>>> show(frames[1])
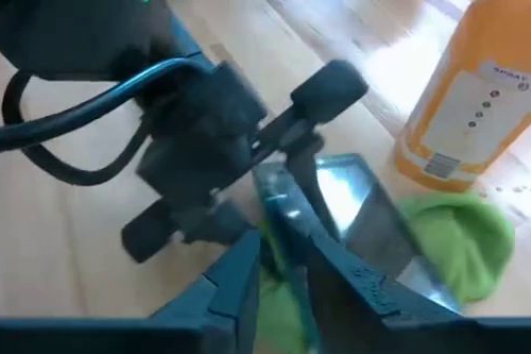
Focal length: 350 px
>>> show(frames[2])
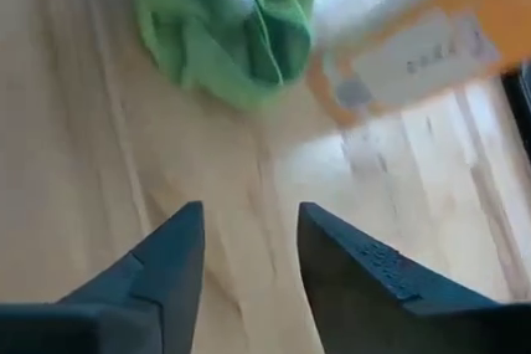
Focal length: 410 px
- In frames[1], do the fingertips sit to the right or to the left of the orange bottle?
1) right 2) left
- 2)
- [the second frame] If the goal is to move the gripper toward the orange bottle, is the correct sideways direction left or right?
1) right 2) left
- 1)
